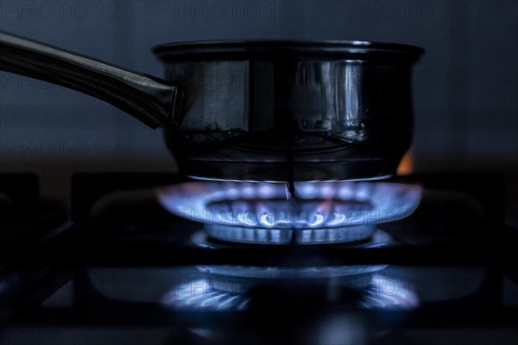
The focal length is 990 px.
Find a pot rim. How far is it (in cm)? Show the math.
Location: (287, 50)
Endpoints: (153, 50), (422, 50)
Apparent size = 422 - 153 = 269 px
Physical size: about 16.0 cm
Distance from the camera = focal length * physical size / apparent size = 990 * 16.0 / 269 = 58.9 cm
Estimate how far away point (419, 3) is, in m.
0.81
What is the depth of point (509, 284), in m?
0.55
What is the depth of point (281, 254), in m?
0.59
